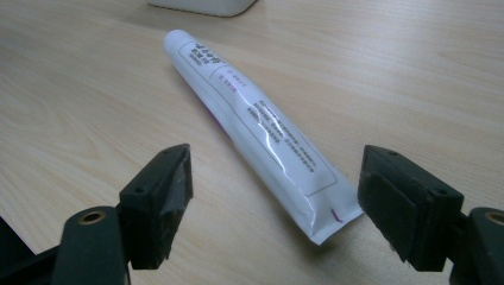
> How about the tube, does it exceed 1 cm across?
Yes.
